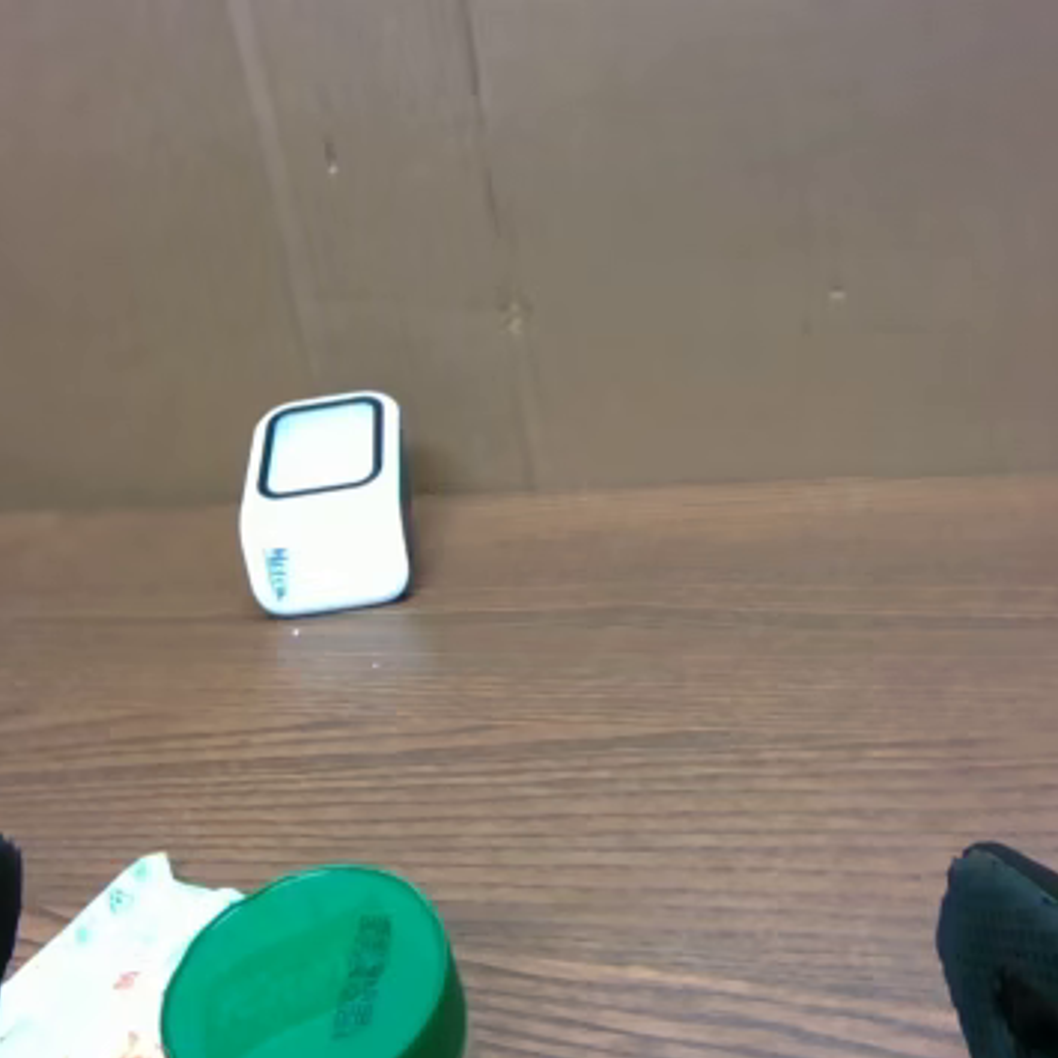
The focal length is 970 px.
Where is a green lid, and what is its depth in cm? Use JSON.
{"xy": [317, 979], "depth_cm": 21.4}
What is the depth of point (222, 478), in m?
0.730
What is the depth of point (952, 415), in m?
0.563
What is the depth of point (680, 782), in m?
0.375
